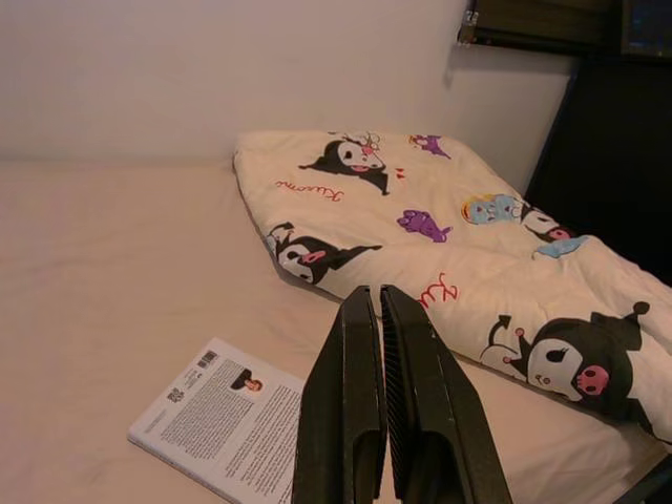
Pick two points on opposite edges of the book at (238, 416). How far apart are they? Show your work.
Physical size ~ 14.8 cm
Edge pixels: (199, 482), (270, 365)
Size in pixels = sqrt((270 - 199)**2 + (482 - 365)**2) = 137 px
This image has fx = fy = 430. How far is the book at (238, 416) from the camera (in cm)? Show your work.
Distance = focal length * physical size / size in pixels = 430 * 14.8 / 137 = 46.5 cm
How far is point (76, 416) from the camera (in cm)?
47.2
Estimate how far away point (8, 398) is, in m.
0.482
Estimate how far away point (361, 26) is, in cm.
101.1
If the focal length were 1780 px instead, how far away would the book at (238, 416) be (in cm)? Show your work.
Distance = focal length * physical size / size in pixels = 1780 * 14.8 / 137 = 192.3 cm
